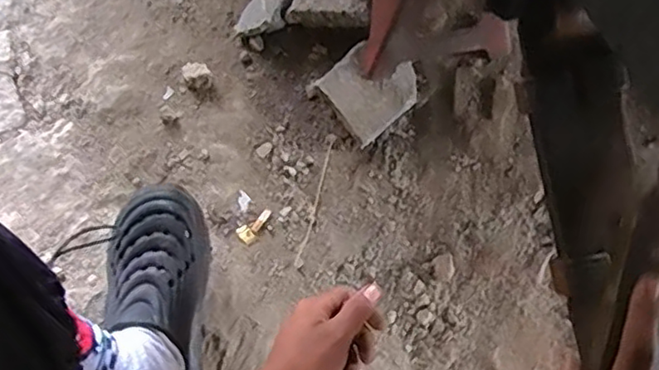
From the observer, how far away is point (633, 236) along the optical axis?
0.405 metres

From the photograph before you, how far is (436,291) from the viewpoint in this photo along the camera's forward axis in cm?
70.2

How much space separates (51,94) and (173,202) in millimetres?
278

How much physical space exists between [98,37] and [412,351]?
0.566m

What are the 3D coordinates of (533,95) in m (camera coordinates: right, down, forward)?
(0.142, -0.062, 0.443)

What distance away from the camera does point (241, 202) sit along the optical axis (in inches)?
29.96

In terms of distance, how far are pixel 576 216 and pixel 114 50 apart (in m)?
0.629

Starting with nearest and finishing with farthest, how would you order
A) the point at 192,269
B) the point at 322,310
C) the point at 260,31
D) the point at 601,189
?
the point at 601,189 → the point at 322,310 → the point at 192,269 → the point at 260,31

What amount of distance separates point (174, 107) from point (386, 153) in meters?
0.273

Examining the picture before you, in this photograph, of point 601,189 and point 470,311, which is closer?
point 601,189

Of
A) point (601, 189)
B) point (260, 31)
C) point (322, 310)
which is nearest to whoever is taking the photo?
point (601, 189)

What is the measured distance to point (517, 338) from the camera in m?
0.686

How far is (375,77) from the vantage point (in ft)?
2.475

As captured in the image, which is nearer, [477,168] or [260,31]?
[477,168]

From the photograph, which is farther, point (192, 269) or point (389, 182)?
point (389, 182)

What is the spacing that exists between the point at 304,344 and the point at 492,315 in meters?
0.267

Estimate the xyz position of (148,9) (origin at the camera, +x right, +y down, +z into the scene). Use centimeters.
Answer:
(-24.2, -23.5, 85.2)

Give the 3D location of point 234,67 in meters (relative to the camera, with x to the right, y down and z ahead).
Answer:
(-0.122, -0.151, 0.818)

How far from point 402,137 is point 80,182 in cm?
39.4

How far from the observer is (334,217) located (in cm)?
74.8

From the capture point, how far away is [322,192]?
758 millimetres

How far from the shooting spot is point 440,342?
0.691 meters

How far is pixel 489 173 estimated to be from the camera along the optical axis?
2.371 ft
